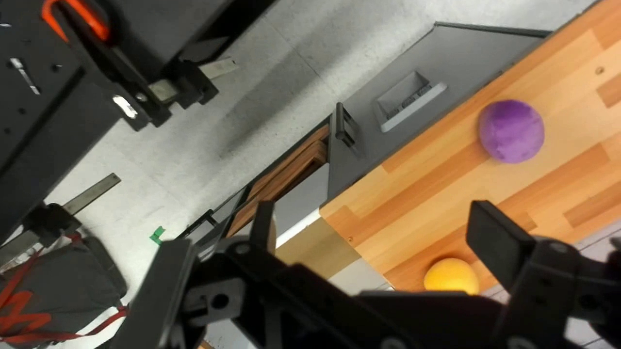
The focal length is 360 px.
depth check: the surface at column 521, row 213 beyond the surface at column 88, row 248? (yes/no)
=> No.
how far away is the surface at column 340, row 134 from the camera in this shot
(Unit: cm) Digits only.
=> 59.2
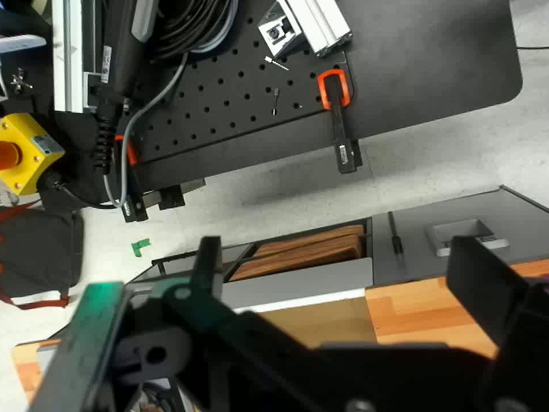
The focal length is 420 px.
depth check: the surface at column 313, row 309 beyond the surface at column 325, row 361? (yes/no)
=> Yes.
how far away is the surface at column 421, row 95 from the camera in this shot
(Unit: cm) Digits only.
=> 45.3
